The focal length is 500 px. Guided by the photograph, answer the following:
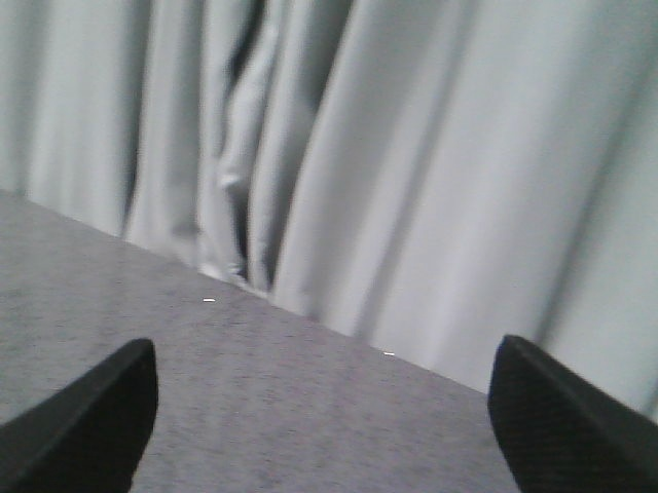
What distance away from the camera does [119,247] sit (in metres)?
0.646

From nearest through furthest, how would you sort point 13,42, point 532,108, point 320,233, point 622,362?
1. point 532,108
2. point 622,362
3. point 320,233
4. point 13,42

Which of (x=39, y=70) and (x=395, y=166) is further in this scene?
(x=39, y=70)

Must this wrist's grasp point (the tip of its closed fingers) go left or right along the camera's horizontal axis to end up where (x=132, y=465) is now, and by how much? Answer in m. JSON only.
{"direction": "left", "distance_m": 0.040}

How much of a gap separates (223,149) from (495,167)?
282 mm

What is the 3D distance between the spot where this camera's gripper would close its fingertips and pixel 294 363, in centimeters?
39.7

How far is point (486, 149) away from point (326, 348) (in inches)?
10.19

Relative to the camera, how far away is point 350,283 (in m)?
0.571

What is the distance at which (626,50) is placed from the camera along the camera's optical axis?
40.4cm

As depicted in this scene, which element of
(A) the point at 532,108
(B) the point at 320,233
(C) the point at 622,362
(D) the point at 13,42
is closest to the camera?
(A) the point at 532,108

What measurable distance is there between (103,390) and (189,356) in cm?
41.0

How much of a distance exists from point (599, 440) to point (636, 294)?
0.436 meters

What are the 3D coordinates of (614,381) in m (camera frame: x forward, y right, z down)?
(0.471, 0.261, 0.135)

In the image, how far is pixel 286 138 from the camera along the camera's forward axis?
514mm

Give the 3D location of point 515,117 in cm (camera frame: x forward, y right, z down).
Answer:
(43.9, 15.9, -10.2)

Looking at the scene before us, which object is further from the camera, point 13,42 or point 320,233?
point 13,42

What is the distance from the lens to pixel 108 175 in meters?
0.639

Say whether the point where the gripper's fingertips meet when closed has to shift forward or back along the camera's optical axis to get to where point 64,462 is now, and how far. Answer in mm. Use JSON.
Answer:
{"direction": "back", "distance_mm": 41}

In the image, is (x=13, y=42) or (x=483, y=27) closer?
(x=483, y=27)

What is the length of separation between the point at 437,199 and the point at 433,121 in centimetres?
7.9

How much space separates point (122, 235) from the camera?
0.667m

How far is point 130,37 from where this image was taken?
58.7 centimetres

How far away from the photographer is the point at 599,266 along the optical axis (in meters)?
0.462

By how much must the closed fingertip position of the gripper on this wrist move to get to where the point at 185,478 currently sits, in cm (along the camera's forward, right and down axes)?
(23.9, -10.4, 13.8)

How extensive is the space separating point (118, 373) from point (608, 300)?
46.8cm

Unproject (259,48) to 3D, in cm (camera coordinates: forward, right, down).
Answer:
(50.2, -7.2, -18.6)

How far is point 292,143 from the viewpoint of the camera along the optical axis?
1.703 ft
